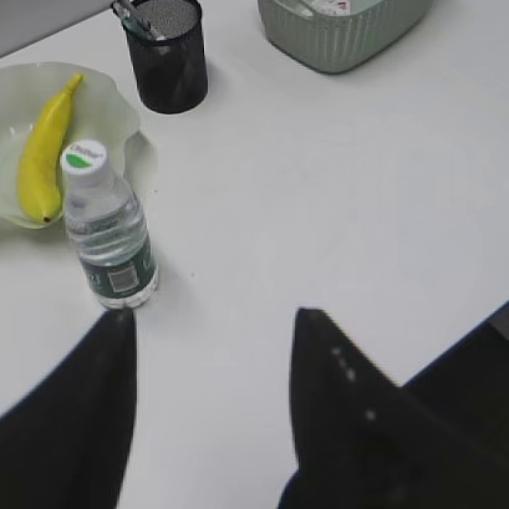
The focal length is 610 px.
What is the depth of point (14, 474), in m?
0.07
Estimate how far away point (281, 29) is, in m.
0.67
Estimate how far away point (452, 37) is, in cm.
69.6
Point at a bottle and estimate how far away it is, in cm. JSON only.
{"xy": [108, 228], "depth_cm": 42.3}
